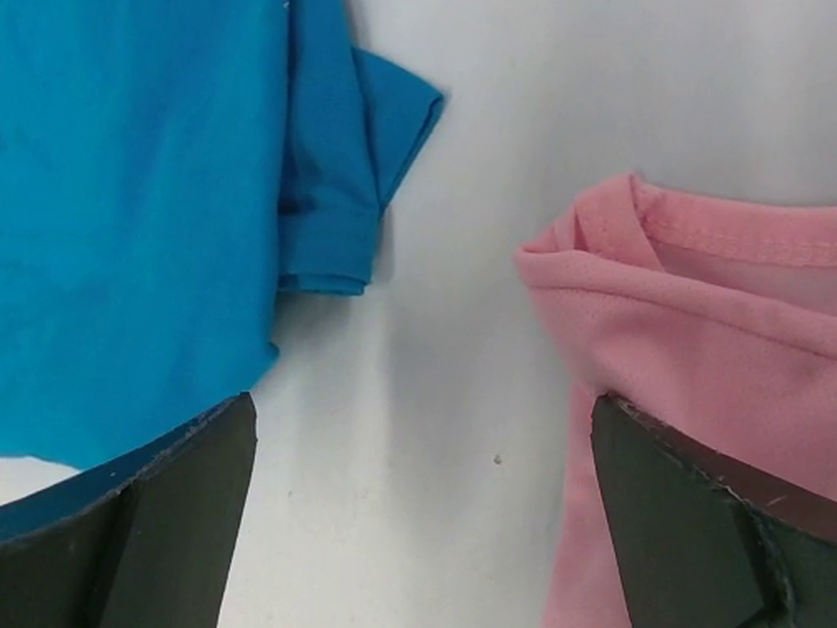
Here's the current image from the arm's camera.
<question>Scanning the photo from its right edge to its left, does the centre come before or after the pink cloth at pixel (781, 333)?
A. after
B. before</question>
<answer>A</answer>
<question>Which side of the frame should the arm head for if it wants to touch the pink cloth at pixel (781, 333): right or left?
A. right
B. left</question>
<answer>A</answer>
